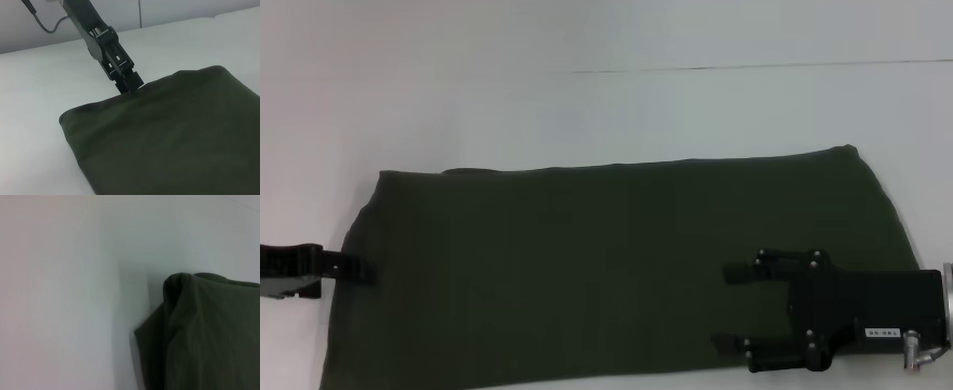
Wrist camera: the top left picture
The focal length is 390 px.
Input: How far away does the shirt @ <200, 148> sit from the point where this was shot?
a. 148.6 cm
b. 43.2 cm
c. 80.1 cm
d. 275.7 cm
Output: b. 43.2 cm
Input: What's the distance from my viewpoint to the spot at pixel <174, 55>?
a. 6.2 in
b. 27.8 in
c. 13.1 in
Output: b. 27.8 in
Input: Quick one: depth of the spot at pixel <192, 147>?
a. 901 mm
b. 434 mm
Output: b. 434 mm
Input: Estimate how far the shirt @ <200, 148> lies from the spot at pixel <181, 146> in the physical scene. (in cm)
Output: 2.1 cm
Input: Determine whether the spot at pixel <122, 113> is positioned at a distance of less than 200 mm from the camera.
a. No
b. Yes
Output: a. No
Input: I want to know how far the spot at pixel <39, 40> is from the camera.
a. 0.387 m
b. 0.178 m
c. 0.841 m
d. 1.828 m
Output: c. 0.841 m
